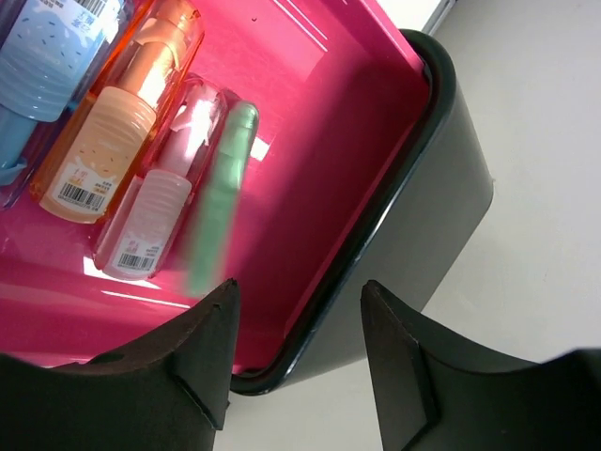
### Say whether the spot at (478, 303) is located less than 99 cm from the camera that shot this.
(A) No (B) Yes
B

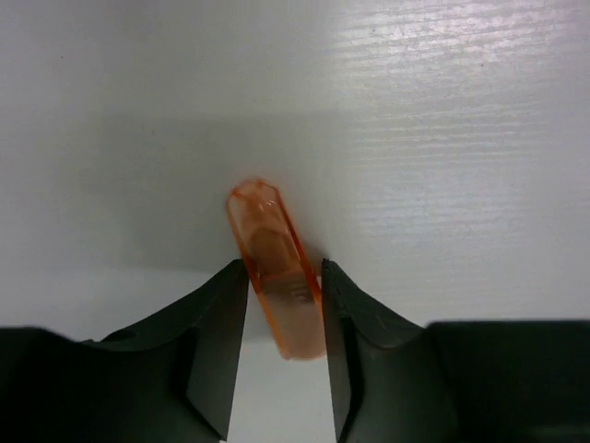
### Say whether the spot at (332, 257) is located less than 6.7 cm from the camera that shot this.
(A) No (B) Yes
A

